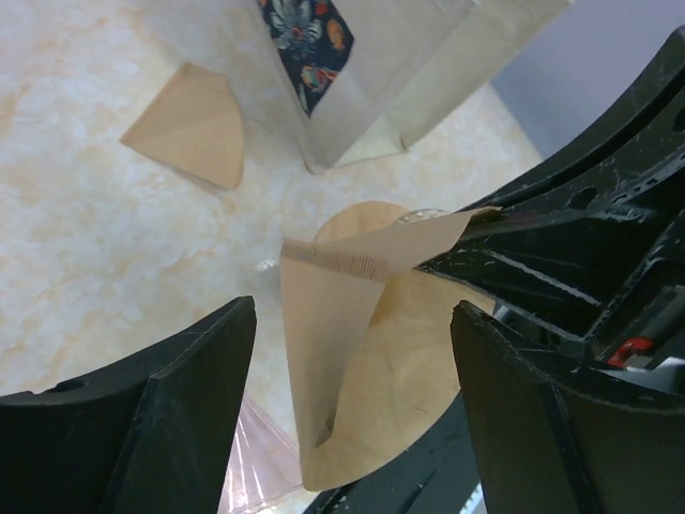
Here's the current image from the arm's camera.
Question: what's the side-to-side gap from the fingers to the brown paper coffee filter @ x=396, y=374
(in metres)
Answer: Right: 0.020 meters

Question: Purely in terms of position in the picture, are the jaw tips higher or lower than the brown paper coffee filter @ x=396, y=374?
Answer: Higher

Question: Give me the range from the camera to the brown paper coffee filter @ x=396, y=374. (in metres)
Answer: ~0.178 meters

